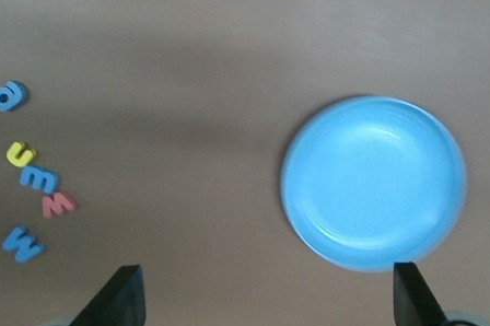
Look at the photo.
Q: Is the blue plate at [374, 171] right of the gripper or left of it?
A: My answer: right.
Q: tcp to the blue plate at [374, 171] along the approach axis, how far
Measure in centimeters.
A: 30.9 centimeters or so.
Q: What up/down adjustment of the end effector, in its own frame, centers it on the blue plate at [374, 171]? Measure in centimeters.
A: Go 3.9 centimeters down.
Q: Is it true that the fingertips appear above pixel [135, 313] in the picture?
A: Yes.
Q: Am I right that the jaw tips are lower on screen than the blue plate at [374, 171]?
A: Yes.
